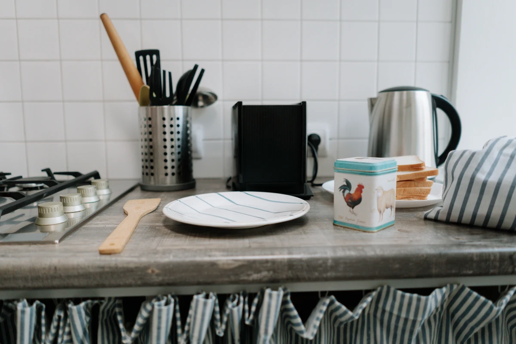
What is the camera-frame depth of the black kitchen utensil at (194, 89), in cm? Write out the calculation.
Edge pixels: (204, 69), (187, 105)
Real size parallel to the image plane ≈ 9.9 cm
Apparent size = √((204 - 187)² + (105 - 69)²) = 40 px
Focal length ≈ 350 px
Depth = focal length · real size / apparent size = 350 · 9.9 / 40 = 86.6 cm
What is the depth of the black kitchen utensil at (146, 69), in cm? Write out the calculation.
Edge pixels: (147, 49), (147, 85)
Real size parallel to the image plane ≈ 8.8 cm
Apparent size = 85 - 49 = 36 px
Depth = focal length · real size / apparent size = 350 · 8.8 / 36 = 85.6 cm
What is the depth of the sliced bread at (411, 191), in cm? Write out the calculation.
Edge pixels: (395, 191), (430, 191)
Real size parallel to the image plane ≈ 6.6 cm
Apparent size = 430 - 395 = 35 px
Depth = focal length · real size / apparent size = 350 · 6.6 / 35 = 66.0 cm
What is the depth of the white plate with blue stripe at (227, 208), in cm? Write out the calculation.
Edge pixels: (162, 209), (309, 209)
Real size parallel to the image plane ≈ 25.8 cm
Apparent size = 309 - 162 = 147 px
Depth = focal length · real size / apparent size = 350 · 25.8 / 147 = 61.4 cm
